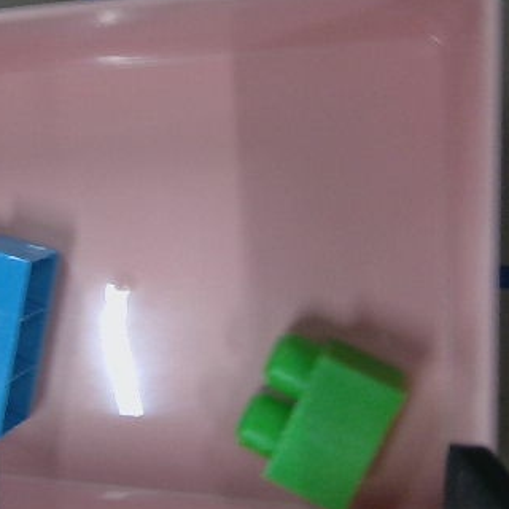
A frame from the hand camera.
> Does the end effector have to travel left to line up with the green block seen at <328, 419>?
nope
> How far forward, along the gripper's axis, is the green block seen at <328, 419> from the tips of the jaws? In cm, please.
15.5 centimetres
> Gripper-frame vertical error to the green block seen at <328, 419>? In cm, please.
down: 5.5 centimetres
